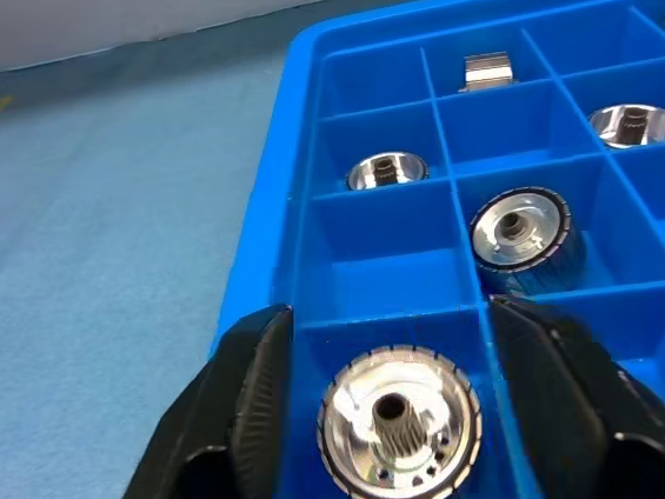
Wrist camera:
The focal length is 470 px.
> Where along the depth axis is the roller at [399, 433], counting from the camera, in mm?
Around 110 mm.
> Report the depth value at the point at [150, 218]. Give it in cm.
Somewhere near 25.6 cm.
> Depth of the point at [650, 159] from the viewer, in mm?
Approximately 156 mm.
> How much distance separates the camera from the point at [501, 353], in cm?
10.6 cm from the camera.
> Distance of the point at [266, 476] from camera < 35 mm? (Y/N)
N
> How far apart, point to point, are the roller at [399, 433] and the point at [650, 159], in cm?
Estimated: 13.0 cm.
